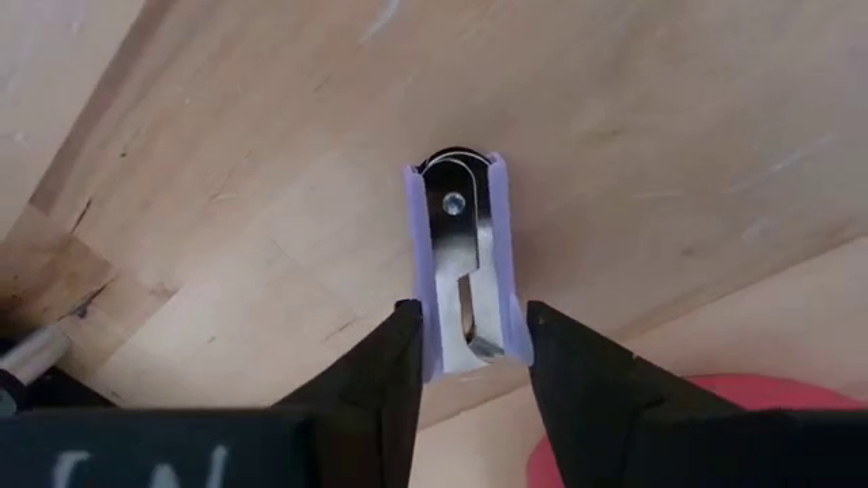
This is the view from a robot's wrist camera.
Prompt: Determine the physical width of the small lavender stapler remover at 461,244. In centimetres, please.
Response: roughly 2.4 centimetres

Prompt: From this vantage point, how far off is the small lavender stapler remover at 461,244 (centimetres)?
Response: roughly 10.8 centimetres

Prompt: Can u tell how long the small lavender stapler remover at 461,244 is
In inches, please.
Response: roughly 2.2 inches

